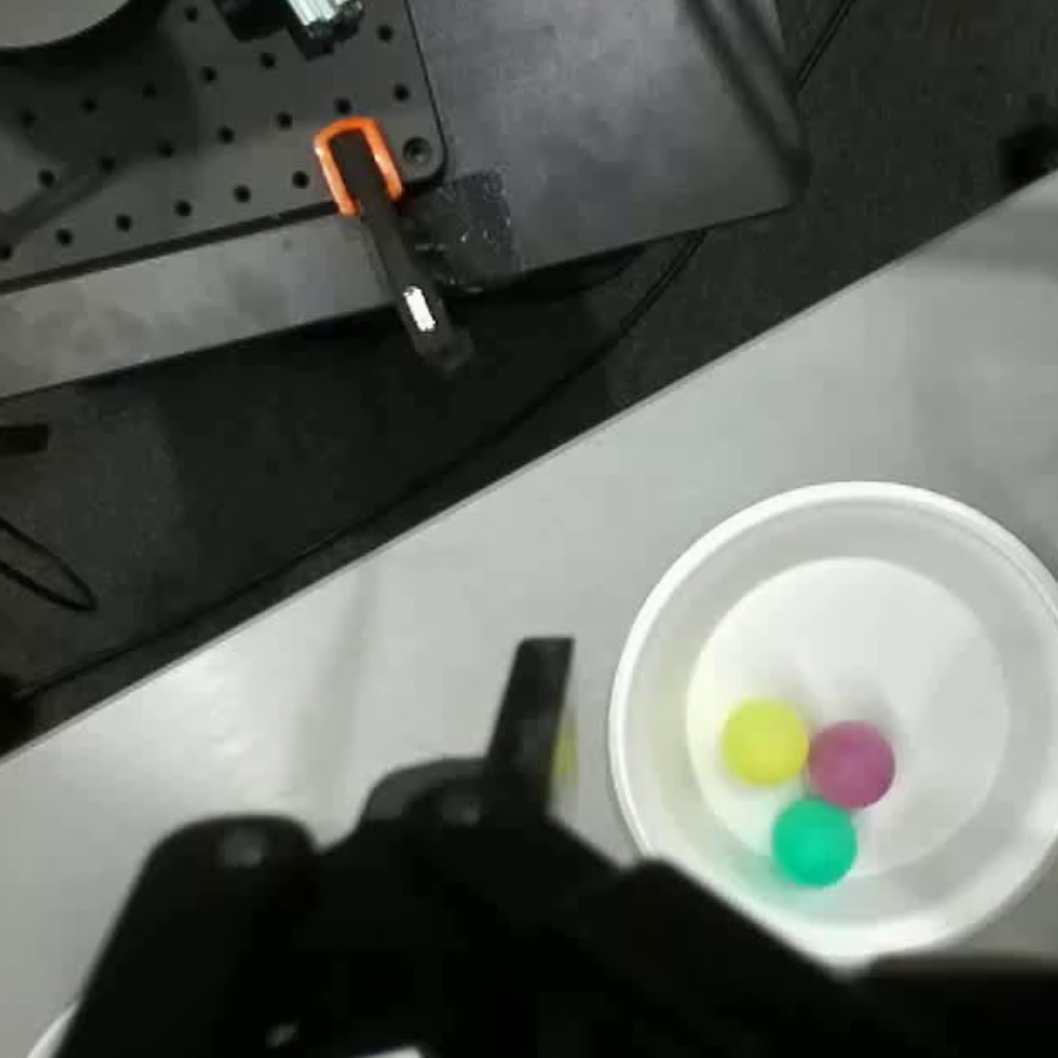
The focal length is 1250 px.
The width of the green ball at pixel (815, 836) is 3.7 cm.
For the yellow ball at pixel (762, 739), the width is 3.9 cm.
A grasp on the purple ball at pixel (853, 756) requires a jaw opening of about 3.8 cm.
